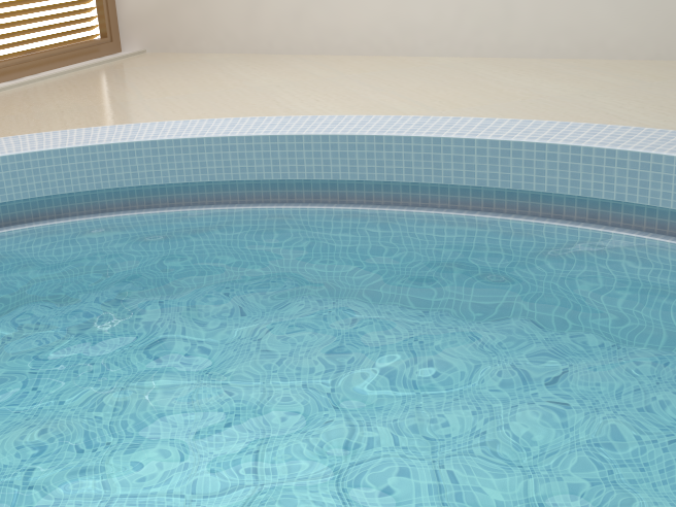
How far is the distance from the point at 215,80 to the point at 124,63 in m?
1.23

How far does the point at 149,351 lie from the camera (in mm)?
2766

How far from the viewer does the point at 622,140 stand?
3.49 meters

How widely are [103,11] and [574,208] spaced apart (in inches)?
179

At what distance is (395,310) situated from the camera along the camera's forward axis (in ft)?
9.70

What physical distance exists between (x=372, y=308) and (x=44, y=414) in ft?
3.52

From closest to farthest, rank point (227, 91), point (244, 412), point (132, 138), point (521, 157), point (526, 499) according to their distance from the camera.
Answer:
point (526, 499) → point (244, 412) → point (521, 157) → point (132, 138) → point (227, 91)

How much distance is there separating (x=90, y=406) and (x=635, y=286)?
1772 mm

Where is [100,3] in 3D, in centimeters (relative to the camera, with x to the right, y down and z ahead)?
(-181, -191, 689)

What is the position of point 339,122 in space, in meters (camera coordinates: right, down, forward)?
(0.01, -0.58, 4.04)

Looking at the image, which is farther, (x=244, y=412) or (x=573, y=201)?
(x=573, y=201)

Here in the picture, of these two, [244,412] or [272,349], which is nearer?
[244,412]

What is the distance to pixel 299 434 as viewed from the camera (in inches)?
90.4

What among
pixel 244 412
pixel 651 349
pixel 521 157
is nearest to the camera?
pixel 244 412

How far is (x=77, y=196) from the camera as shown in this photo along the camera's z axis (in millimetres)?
4056

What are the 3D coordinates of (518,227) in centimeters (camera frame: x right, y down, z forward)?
(72, -10, 364)

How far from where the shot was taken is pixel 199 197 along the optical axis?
413 centimetres

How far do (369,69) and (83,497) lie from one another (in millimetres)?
4125

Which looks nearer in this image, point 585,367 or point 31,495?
point 31,495

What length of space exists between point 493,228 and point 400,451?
1.62 metres

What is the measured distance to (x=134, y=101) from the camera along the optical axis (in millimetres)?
5168

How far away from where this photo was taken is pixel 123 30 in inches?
278

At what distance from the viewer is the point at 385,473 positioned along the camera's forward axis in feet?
6.97
